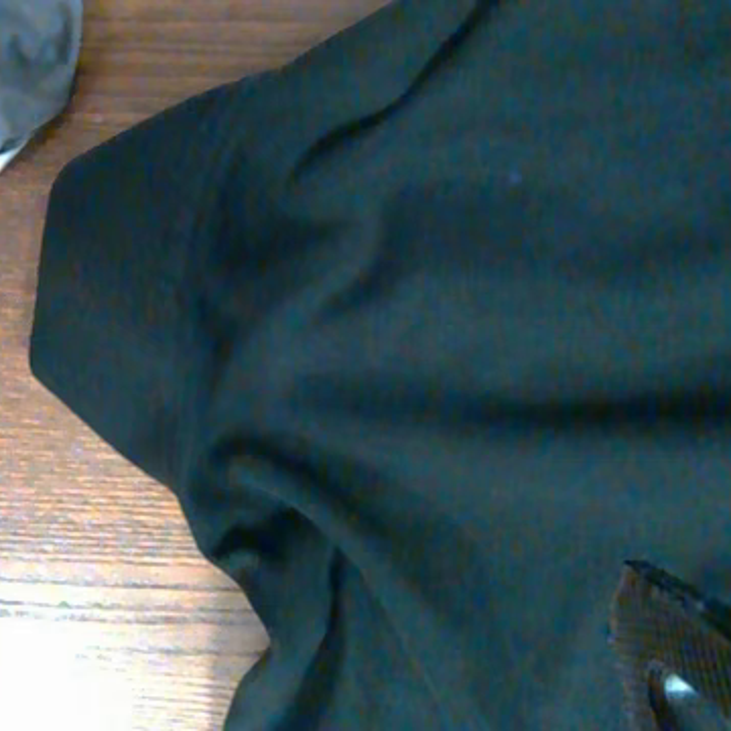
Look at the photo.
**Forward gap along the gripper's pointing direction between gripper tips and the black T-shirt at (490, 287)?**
12.1 centimetres

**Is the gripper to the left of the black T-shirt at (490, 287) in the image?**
yep

